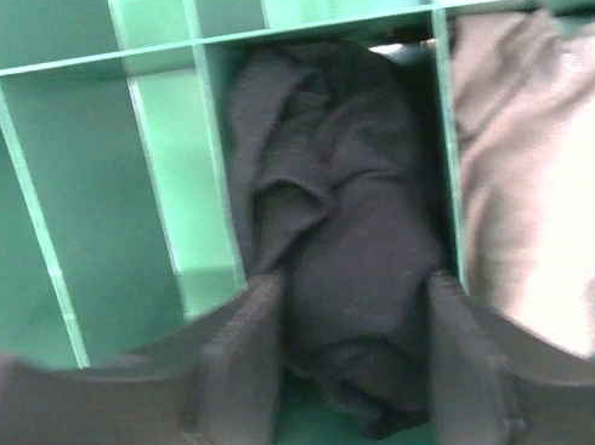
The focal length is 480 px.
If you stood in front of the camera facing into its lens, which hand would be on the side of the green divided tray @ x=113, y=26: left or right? Right.
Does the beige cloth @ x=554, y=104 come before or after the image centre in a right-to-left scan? Before.
